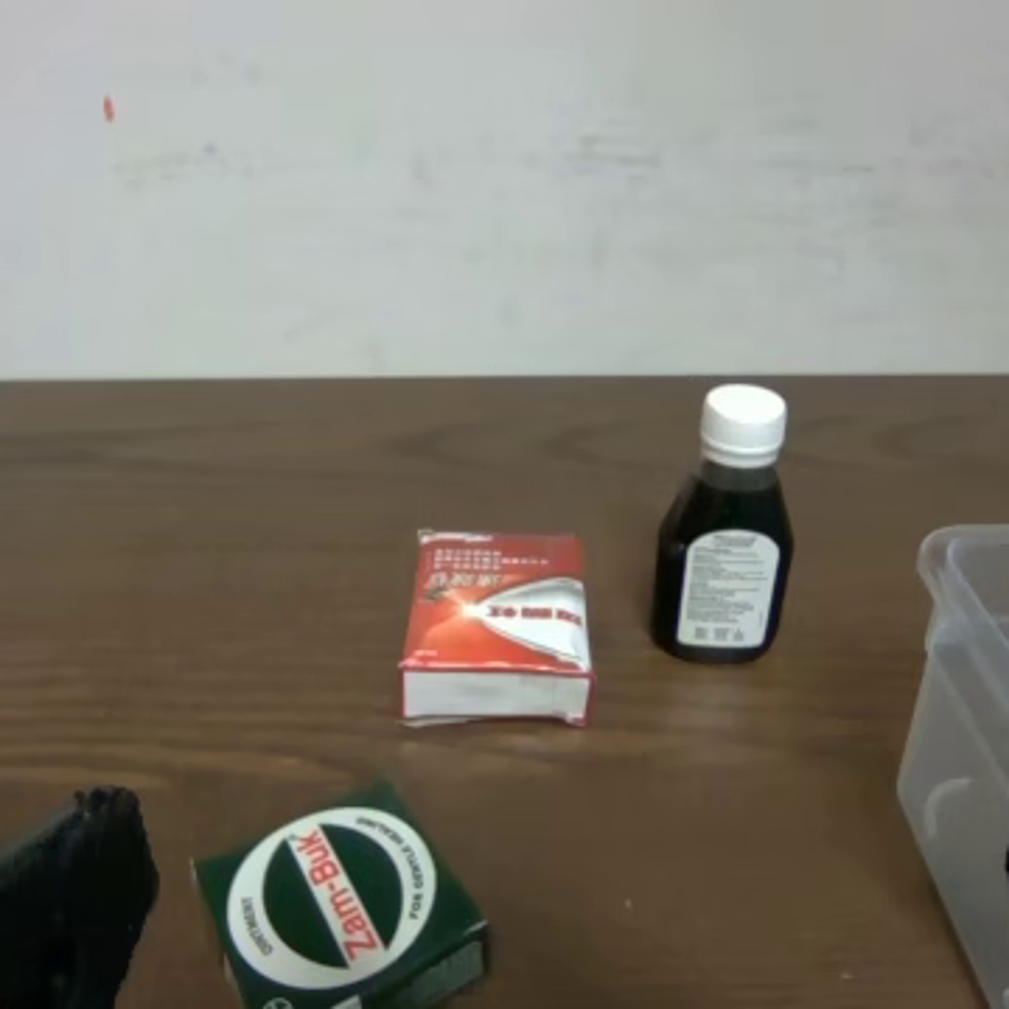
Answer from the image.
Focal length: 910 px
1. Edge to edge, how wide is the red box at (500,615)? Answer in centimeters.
about 6.6 centimeters
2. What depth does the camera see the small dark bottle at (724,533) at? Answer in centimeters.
about 34.1 centimeters
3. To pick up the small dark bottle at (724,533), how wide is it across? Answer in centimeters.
about 4.8 centimeters
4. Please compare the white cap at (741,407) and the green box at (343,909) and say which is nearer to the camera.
the green box
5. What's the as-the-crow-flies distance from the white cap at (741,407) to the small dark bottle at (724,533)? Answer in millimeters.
about 48 millimeters
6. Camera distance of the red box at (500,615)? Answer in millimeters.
about 344 millimeters
